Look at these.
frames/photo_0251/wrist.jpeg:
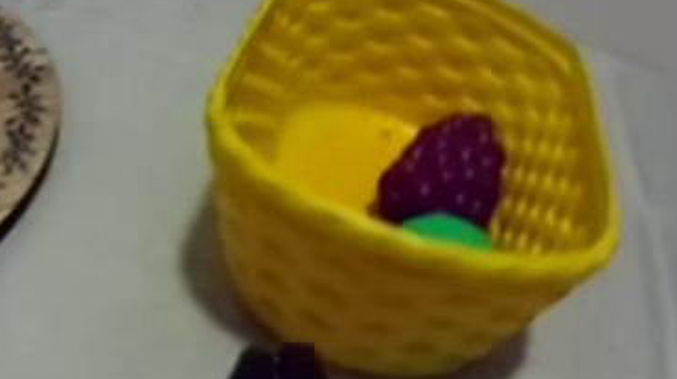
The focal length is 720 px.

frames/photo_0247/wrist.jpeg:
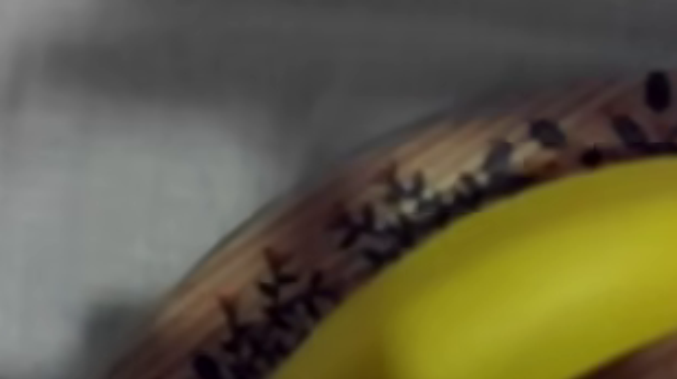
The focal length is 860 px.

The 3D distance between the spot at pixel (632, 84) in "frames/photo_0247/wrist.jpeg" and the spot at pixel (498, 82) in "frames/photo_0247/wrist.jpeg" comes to 28 mm.
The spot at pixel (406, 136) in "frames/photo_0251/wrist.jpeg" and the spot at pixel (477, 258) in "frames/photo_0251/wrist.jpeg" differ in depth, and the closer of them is the spot at pixel (477, 258) in "frames/photo_0251/wrist.jpeg".
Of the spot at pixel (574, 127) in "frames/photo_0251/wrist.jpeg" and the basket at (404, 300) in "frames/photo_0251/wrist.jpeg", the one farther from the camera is the spot at pixel (574, 127) in "frames/photo_0251/wrist.jpeg".
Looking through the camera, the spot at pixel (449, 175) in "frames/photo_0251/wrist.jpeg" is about 374 mm away.
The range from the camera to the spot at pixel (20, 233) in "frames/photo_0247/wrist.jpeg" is 189 mm.
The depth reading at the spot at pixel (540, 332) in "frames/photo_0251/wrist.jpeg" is 376 mm.
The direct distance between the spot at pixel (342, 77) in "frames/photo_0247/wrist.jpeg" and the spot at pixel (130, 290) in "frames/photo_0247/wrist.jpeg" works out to 65 mm.
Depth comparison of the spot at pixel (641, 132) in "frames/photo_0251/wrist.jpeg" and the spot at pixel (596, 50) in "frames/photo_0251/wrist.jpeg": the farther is the spot at pixel (596, 50) in "frames/photo_0251/wrist.jpeg".
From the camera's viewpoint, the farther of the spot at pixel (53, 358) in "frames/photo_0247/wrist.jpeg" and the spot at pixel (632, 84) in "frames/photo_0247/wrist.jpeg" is the spot at pixel (53, 358) in "frames/photo_0247/wrist.jpeg".
